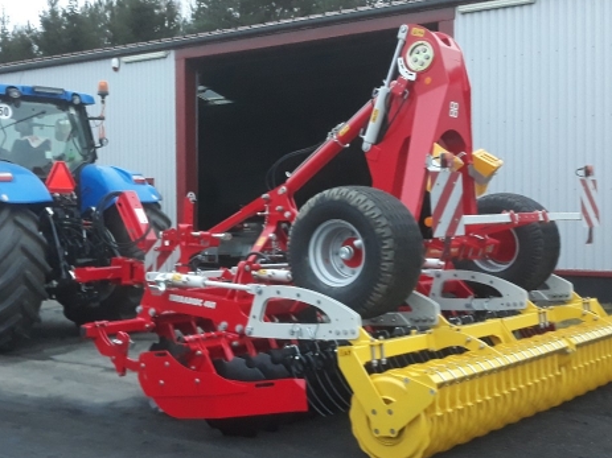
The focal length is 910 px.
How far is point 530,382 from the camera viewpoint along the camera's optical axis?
500cm

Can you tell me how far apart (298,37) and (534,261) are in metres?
7.00

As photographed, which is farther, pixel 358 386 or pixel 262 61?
pixel 262 61

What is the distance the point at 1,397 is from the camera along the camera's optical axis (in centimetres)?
590

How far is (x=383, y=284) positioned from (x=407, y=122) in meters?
1.27

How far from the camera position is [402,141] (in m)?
5.55

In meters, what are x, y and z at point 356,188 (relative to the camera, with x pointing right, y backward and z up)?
(0.27, -4.91, 0.22)

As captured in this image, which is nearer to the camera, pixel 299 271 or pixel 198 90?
pixel 299 271

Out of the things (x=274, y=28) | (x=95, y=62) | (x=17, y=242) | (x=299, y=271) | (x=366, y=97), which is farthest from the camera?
(x=366, y=97)

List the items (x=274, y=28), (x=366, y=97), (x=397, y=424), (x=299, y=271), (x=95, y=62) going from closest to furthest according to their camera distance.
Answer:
(x=397, y=424) < (x=299, y=271) < (x=274, y=28) < (x=95, y=62) < (x=366, y=97)

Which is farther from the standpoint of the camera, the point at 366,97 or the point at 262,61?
the point at 366,97

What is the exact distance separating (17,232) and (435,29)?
257 inches

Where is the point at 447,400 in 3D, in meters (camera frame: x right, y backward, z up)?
(0.66, -4.32, -0.81)

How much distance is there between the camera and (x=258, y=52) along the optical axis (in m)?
13.3

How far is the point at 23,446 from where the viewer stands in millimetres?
4790

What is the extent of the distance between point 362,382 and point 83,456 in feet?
4.99

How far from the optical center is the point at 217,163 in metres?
20.1

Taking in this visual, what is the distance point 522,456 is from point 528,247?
1.94 metres

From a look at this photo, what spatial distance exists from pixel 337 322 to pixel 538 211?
82.7 inches

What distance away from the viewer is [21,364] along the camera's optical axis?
7036mm

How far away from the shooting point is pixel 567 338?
5.47 meters

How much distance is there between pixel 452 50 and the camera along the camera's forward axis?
5694 millimetres

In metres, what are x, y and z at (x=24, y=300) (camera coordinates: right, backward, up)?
(-2.20, -6.95, -0.56)
